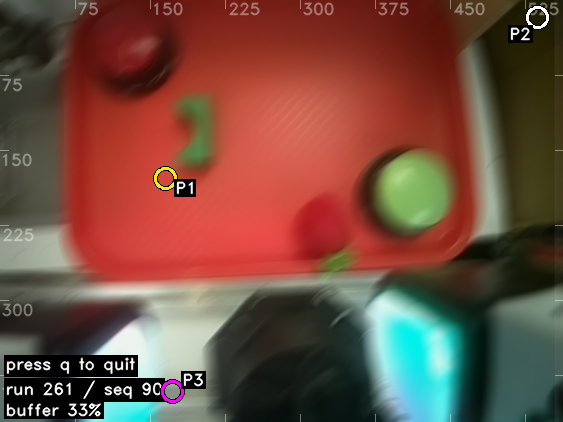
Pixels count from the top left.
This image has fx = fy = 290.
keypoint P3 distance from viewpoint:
273 millimeters.
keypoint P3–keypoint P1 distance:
209 millimeters.
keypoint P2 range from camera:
227 millimeters.
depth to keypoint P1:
285 millimeters.
